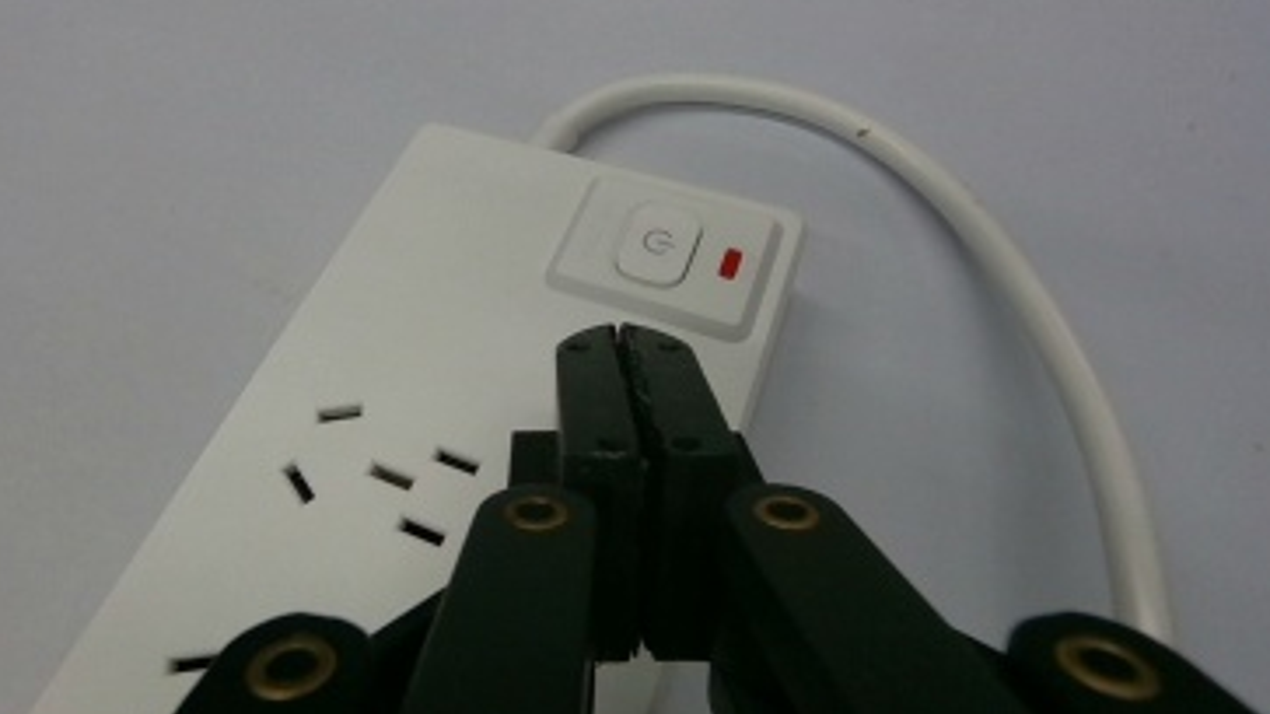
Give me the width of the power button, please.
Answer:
1.2 centimeters.
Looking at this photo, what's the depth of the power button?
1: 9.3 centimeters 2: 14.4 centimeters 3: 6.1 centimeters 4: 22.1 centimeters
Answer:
2: 14.4 centimeters
